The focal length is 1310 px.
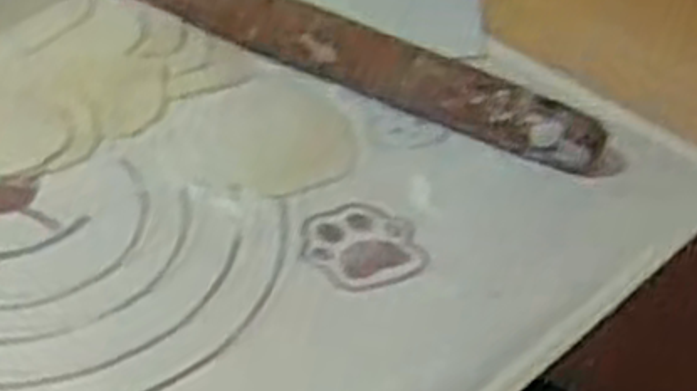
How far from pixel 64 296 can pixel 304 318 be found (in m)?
0.090

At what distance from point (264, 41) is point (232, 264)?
14.5 centimetres

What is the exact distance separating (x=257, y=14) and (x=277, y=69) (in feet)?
0.093

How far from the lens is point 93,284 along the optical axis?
48.9cm

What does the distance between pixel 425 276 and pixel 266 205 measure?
0.237ft

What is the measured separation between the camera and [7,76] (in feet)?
1.911

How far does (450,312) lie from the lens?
0.509 m

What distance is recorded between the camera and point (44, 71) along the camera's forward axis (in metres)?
0.585

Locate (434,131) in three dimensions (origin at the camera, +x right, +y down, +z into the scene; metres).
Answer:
(0.038, -0.028, 0.591)

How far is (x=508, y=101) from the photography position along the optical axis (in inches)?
22.85

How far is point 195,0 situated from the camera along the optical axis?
0.611 metres

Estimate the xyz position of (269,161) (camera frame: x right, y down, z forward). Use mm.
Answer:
(-34, -14, 558)

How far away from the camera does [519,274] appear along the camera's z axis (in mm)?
530

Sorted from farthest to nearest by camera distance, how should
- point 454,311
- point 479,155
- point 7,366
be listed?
point 479,155 > point 454,311 > point 7,366

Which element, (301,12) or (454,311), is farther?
(301,12)

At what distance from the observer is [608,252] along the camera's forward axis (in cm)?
54.7

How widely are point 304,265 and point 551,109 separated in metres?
0.134

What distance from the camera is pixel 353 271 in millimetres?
519

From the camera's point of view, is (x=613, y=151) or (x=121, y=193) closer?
(x=121, y=193)

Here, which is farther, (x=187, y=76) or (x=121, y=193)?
(x=187, y=76)

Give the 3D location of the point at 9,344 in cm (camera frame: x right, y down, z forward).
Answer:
(-12.1, 5.4, 46.1)

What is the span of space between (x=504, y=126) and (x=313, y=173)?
87 millimetres

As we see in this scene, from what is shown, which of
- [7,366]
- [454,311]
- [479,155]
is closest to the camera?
[7,366]
